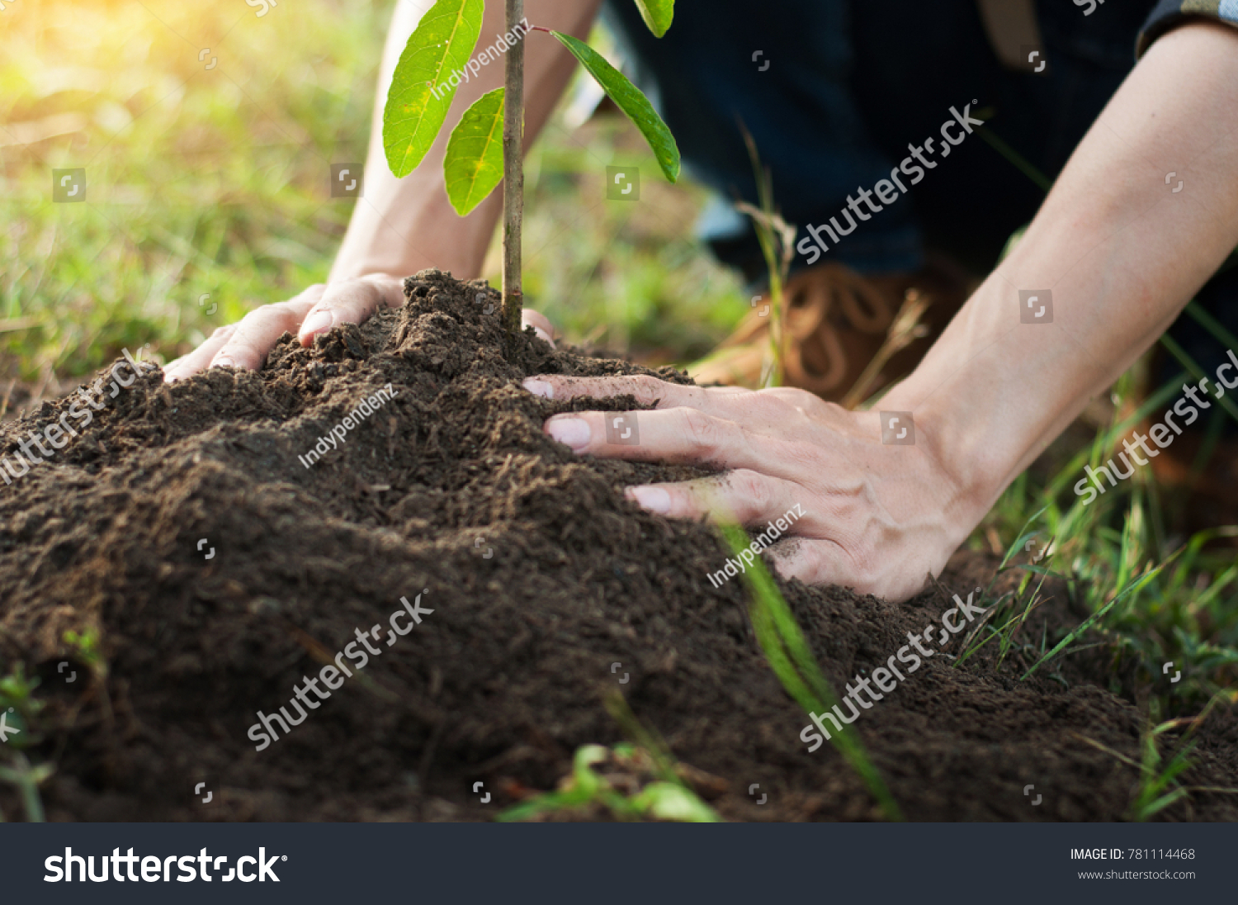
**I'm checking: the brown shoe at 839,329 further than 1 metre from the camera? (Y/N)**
N

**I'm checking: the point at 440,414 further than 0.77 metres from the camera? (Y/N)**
N

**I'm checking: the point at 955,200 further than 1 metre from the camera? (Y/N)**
N

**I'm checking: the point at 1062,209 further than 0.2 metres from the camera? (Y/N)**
Y

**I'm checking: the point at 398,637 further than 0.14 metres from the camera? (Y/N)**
Y

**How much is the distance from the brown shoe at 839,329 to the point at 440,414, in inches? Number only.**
14.2

